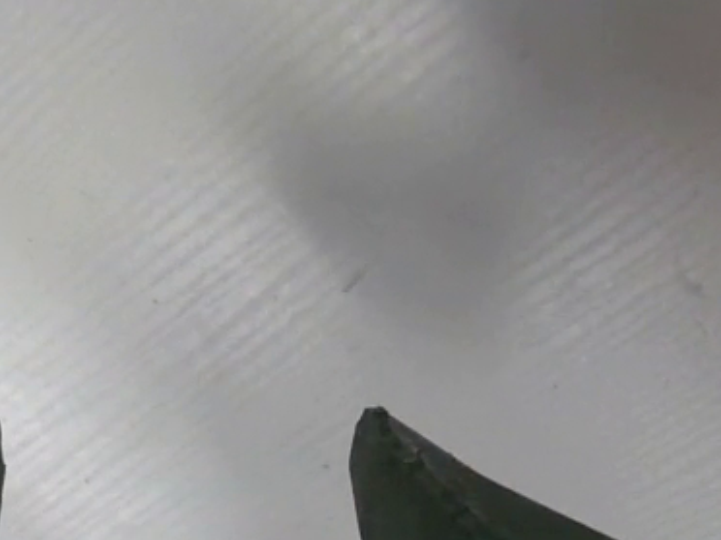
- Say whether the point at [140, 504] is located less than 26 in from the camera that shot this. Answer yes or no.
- yes
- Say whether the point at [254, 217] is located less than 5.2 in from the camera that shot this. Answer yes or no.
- no
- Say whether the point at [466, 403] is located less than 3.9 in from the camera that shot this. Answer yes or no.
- no
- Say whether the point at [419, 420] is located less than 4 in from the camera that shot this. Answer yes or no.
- no
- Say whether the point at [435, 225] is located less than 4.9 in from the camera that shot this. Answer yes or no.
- no
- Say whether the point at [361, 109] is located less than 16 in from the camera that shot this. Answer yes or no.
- yes
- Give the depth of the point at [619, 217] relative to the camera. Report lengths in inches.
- 9 in
